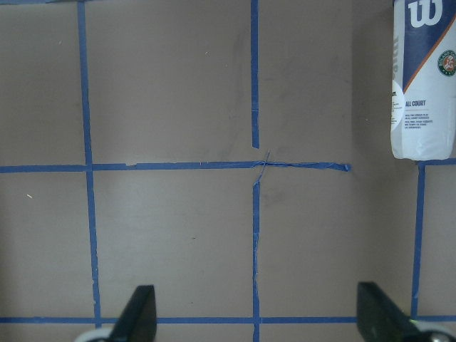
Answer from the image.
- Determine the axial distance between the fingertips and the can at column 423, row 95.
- around 10.3 inches
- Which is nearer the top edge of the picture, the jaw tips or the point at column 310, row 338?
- the jaw tips
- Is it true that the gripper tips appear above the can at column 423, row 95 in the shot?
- no
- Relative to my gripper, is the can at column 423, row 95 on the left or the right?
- right
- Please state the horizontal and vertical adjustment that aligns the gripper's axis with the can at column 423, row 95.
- 8.8 inches right and 4.9 inches up
